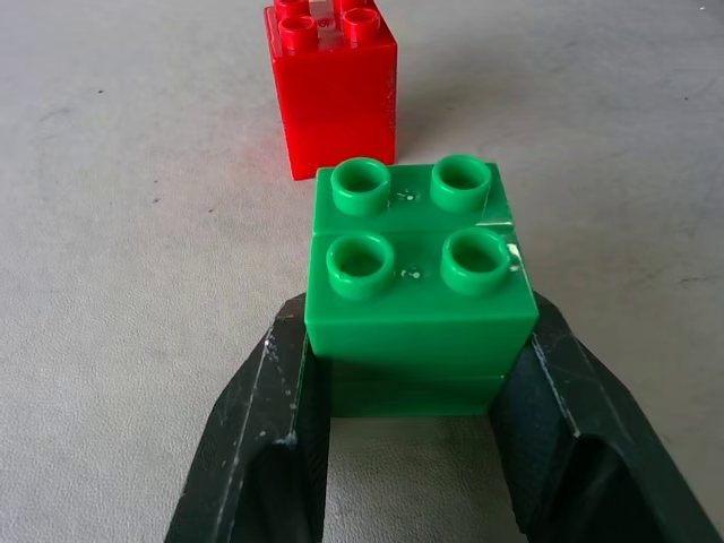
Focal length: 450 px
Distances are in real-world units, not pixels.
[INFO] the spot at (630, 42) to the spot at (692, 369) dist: 156 millimetres
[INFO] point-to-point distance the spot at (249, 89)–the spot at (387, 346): 145 millimetres
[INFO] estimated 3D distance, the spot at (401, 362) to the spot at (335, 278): 18 millimetres
